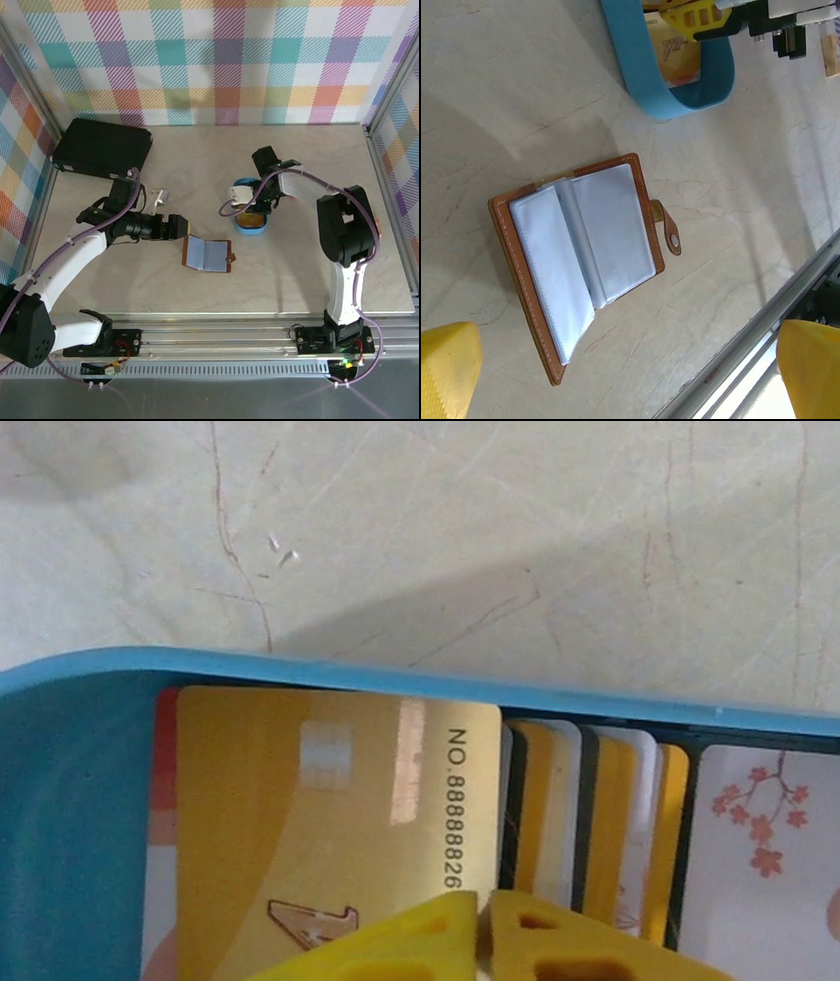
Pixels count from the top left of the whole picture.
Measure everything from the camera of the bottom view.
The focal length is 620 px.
Distance, please: fingertips to the blue tray at (75, 789). Use centimetres. A rough figure will do.
Answer: Estimated at 7 cm.
Distance, please: fingertips to the gold credit card at (326, 820). Use centimetres. A rough figure will do.
Answer: Estimated at 3 cm.
